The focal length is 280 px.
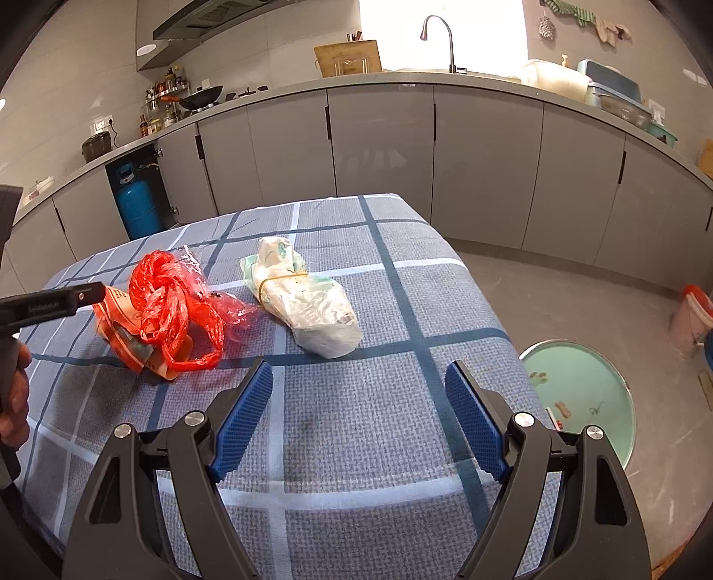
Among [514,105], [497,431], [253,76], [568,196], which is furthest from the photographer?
[253,76]

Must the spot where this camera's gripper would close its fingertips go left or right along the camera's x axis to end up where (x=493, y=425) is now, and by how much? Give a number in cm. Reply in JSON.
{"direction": "right", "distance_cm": 4.1}

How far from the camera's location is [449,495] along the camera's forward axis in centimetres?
11.0

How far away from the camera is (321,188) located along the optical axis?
1193mm

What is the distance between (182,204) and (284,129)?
39.16 inches

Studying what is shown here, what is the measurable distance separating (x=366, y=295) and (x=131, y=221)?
6.300 feet

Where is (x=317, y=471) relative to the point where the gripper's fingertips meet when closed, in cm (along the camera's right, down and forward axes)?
(-2.3, 6.3, 0.1)

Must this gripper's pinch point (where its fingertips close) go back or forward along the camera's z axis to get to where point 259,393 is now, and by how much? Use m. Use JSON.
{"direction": "back", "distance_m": 0.031}

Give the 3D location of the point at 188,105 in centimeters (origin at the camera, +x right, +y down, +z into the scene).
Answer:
(-108.9, -121.4, 120.9)

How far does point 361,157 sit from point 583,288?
115.0 centimetres

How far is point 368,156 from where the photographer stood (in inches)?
40.68

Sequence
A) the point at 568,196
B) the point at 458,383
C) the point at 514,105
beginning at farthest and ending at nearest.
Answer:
the point at 568,196 → the point at 514,105 → the point at 458,383

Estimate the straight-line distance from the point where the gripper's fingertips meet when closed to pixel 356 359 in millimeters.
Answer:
66

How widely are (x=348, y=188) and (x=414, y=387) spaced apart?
44.01 inches

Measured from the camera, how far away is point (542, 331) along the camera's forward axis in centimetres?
80.9

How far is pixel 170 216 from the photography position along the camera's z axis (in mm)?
1628

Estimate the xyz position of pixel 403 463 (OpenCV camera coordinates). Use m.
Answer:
(0.025, 0.094, 0.131)

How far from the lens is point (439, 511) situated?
4.09 inches

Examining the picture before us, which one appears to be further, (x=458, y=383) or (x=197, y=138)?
(x=197, y=138)

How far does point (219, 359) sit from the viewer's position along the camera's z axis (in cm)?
16.8

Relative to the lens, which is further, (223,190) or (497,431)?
(223,190)

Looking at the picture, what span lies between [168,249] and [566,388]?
665 mm

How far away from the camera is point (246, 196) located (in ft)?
4.429

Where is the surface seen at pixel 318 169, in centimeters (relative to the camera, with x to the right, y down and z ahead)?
(-17.2, -55.1, 113.6)

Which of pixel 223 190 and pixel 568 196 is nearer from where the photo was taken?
pixel 568 196

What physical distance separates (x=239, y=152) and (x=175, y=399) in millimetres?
1373

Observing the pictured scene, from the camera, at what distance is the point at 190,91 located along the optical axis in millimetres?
1493
